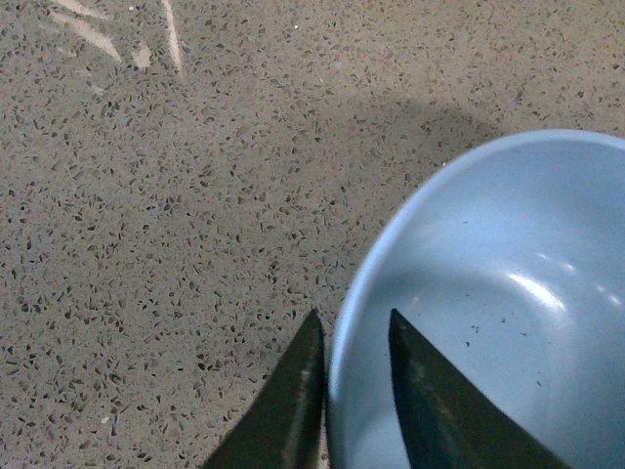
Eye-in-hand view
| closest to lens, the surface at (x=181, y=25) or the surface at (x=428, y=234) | the surface at (x=428, y=234) |
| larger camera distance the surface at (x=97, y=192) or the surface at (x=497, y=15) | the surface at (x=497, y=15) |
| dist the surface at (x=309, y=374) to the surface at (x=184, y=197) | 0.092 metres |
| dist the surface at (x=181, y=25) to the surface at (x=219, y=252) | 0.096 metres |
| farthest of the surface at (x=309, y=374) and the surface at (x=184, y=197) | the surface at (x=184, y=197) |
